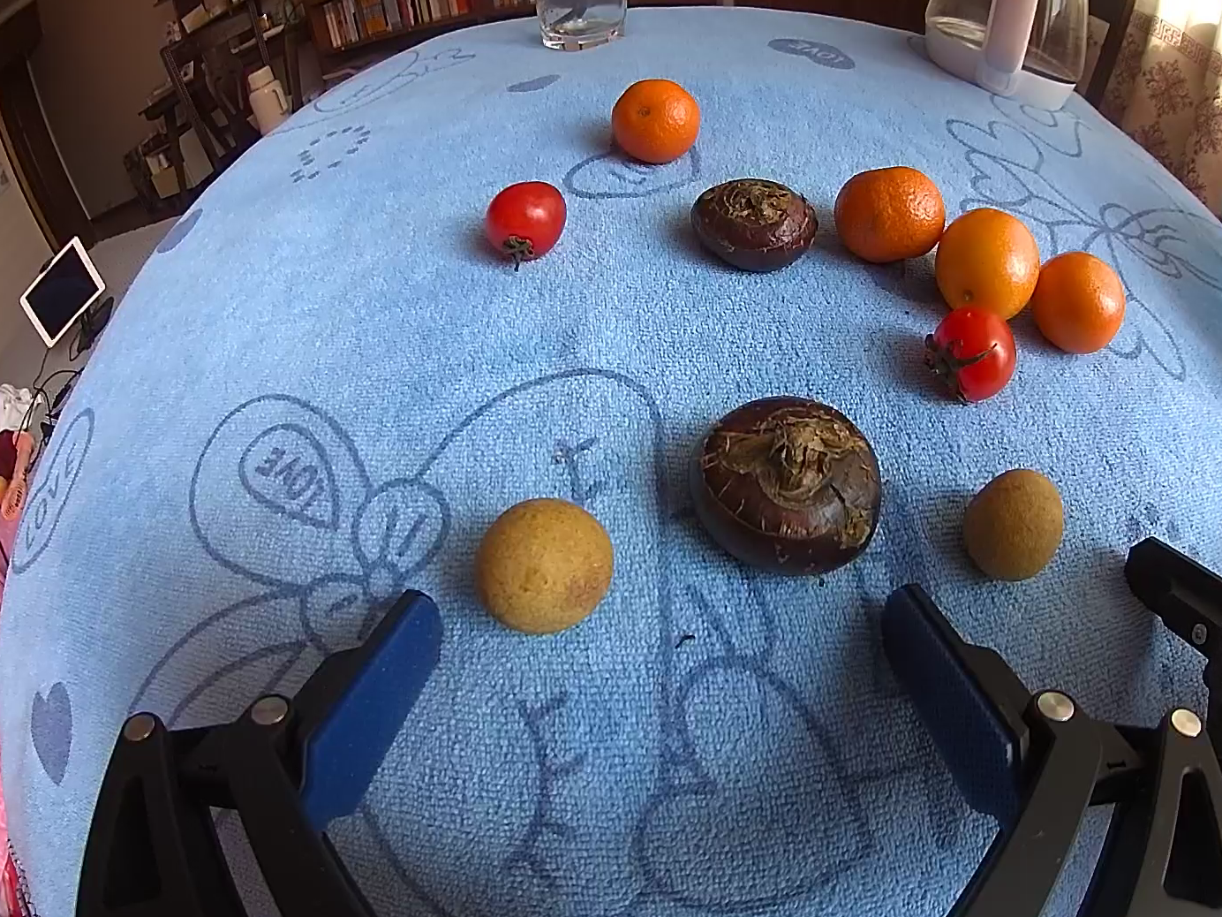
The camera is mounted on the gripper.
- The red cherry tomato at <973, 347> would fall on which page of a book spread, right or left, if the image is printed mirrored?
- left
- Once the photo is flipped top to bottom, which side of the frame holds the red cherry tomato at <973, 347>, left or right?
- right
